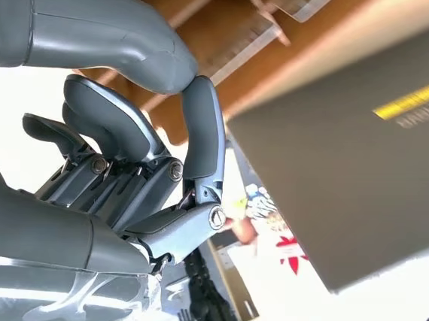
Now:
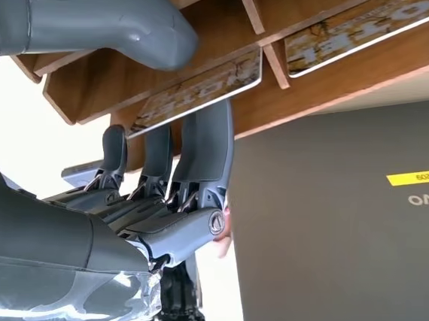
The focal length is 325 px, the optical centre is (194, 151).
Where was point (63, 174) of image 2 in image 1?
hidden
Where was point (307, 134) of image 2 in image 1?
[300, 103]
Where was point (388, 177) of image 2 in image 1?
[374, 111]
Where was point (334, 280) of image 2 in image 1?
[365, 198]
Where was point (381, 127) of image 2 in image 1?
[357, 79]
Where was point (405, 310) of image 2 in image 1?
[426, 199]
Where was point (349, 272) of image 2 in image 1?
[374, 189]
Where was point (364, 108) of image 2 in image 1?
[338, 70]
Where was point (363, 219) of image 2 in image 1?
[369, 149]
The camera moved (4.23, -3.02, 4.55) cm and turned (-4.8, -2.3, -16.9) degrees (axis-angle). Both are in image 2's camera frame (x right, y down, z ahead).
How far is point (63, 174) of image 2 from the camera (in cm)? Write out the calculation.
Match in image 1: hidden, so can't triangulate
Depth ≈ 43.6 cm
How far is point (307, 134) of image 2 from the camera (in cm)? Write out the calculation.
Match in image 1: (300, 103)
Lens distortion: small
With the camera's turn undone = (300, 103) rotated by (4.8, 2.3, 16.9) degrees = (330, 110)
Disparity in y = 110 − 134 = -24 px
Pixels from centre = 110 − 151 = -41 px
Depth = (focal length × move down − pixels from centre × move ahead) / disparity = (325 × (-3.02) − (-41) × 4.55) / (-24) = (-981.5 − (-186.55)) / (-24) = -794.95 / (-24) = 33.1 cm
